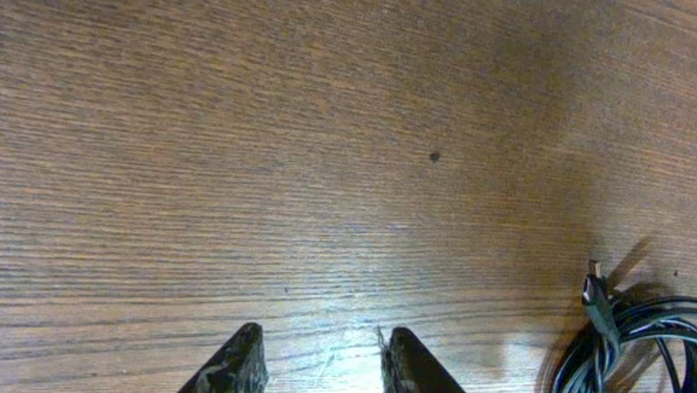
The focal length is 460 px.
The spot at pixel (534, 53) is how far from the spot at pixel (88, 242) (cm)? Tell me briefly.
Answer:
I get 17.5 cm.
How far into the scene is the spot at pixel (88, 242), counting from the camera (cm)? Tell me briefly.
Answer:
Close to 14.4 cm.
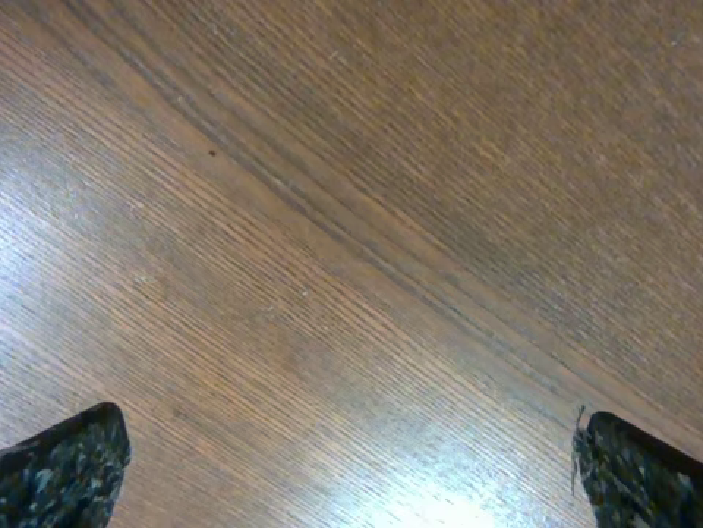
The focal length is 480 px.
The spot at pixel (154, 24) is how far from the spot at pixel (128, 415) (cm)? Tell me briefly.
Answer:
I get 14.7 cm.
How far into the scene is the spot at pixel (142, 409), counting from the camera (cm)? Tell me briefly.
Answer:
Close to 19.3 cm.
